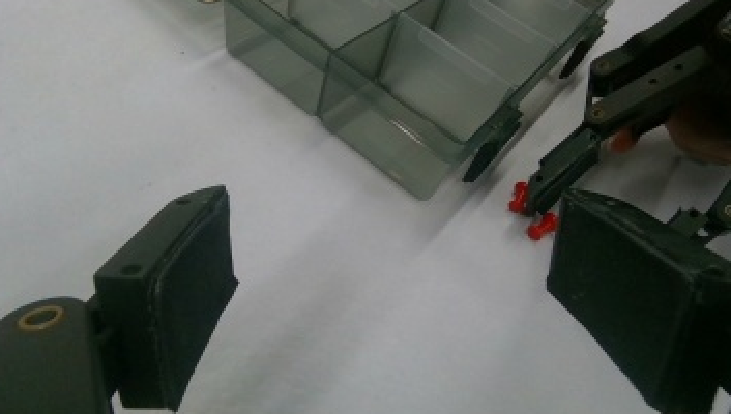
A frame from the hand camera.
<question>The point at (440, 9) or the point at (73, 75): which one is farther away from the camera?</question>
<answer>The point at (440, 9) lies farther out.</answer>
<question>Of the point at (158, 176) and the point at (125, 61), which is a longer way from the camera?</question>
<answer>Probably the point at (125, 61).</answer>
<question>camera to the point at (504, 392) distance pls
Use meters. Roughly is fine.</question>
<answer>About 0.16 m.</answer>
